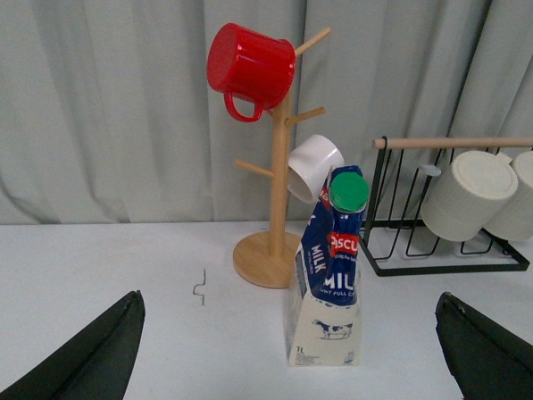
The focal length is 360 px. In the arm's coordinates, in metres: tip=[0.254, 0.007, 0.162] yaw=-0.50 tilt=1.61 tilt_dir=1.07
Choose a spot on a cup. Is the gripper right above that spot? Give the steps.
Cup: pixel (249, 64)
Going straight down, the gripper lands: below the image
Gap right in the image ≈ -0.010 m
Gap up in the image ≈ 0.285 m
Image right, in the arm's axes = (cos(yaw), sin(yaw)) = (cos(-0.50), sin(-0.50)) = (0.878, -0.479)
Image up, in the arm's axes = (-sin(yaw), cos(yaw)) = (0.479, 0.878)
Move = gap right × image right + gap up × image up = -0.010 × (0.878, -0.479) + 0.285 × (0.479, 0.878) = (0.128, 0.255) m
New position = tip + move = (0.254, 0.007) + (0.128, 0.255) = (0.382, 0.262) m
Distance to move = √(0.128² + 0.255²) = 0.285 m
Lined up (within 0.02 m)? 0.285 ≥ 0.02, so no
